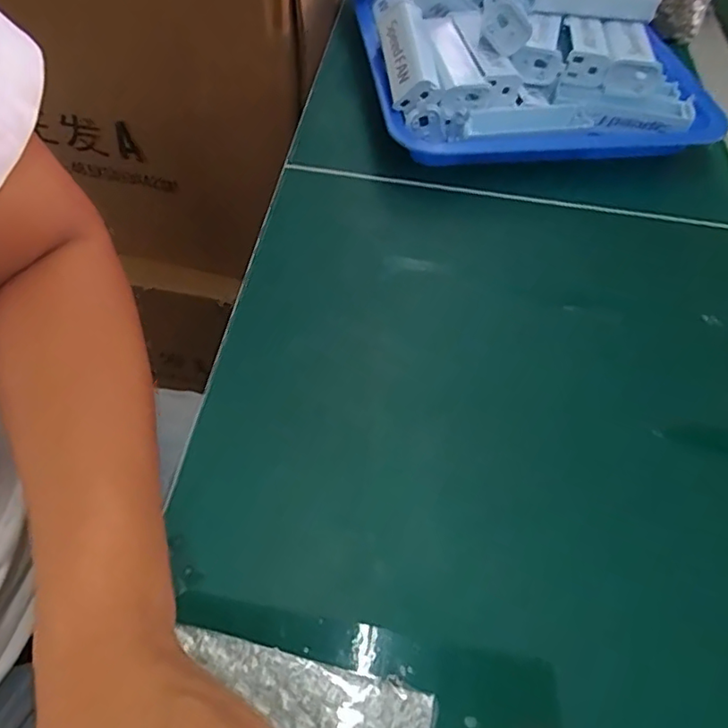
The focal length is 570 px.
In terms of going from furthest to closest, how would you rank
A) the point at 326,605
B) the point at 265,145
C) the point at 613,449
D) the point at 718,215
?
1. the point at 265,145
2. the point at 718,215
3. the point at 613,449
4. the point at 326,605

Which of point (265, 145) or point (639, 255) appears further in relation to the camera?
point (265, 145)

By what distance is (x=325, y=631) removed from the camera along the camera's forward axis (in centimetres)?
26.0

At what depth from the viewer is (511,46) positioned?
430 mm

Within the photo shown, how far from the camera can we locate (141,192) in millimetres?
642

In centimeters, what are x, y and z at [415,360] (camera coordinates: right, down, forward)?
(3.2, -0.3, 37.0)

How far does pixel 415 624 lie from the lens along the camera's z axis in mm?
268

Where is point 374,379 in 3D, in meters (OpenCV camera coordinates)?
(0.006, 0.009, 0.360)

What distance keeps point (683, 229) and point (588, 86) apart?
0.450 ft

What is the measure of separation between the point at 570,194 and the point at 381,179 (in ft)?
0.455

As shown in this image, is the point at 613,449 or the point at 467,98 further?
the point at 467,98

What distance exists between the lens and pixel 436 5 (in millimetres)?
463

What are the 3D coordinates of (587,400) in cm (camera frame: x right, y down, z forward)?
(13.2, 2.0, 35.6)

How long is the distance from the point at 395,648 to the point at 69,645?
134mm

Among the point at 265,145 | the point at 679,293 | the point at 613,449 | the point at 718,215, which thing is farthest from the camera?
the point at 265,145

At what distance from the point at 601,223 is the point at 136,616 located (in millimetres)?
387

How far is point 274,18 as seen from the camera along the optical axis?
0.444 metres

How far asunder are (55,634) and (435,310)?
0.272 m

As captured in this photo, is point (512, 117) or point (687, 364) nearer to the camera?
point (687, 364)

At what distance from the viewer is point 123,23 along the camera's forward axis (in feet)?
1.505

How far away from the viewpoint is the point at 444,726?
24.9cm

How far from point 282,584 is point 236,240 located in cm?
41.5

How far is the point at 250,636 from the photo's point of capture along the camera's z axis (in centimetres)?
25.6
